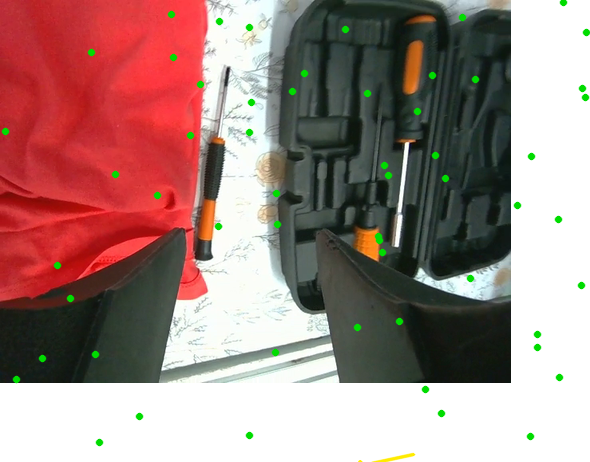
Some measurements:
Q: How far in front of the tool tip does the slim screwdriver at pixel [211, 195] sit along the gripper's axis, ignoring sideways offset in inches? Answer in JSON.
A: {"result_in": 2.6}
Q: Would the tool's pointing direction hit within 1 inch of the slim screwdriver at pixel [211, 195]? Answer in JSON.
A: {"result": false}
